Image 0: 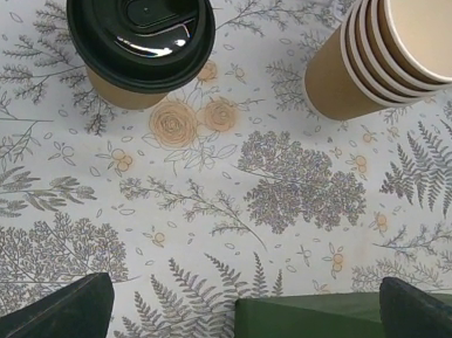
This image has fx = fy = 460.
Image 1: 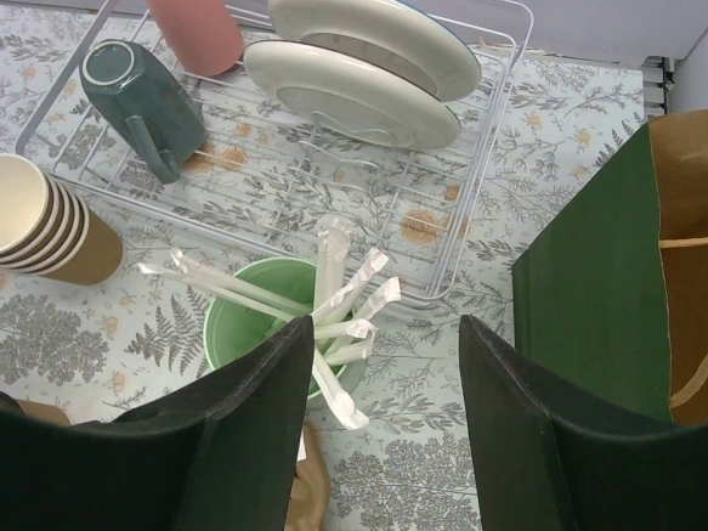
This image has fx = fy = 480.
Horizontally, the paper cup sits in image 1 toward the left.
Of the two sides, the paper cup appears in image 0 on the right.
